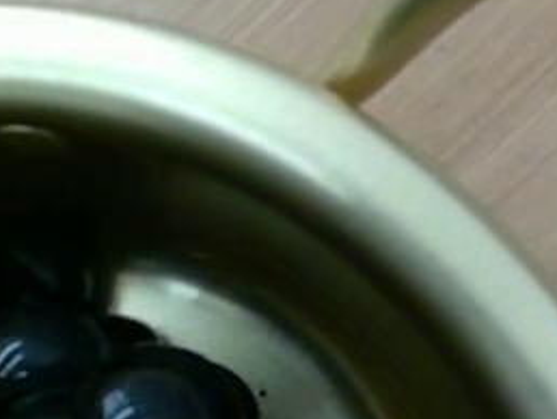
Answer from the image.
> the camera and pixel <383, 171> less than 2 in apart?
No
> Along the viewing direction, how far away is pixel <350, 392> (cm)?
About 15.3 cm
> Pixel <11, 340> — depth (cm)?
About 11.2 cm
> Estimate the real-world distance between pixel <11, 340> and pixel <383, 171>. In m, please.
About 0.058 m
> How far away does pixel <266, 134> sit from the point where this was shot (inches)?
About 3.4 in
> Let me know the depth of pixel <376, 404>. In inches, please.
About 5.9 in
